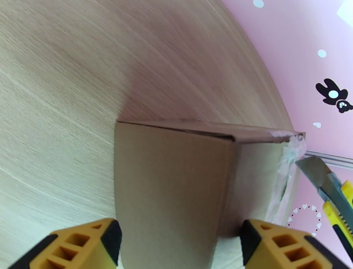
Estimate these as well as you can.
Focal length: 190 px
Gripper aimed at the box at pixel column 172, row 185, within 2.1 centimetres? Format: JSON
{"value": true}
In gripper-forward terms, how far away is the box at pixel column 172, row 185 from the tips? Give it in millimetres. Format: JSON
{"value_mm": 26}
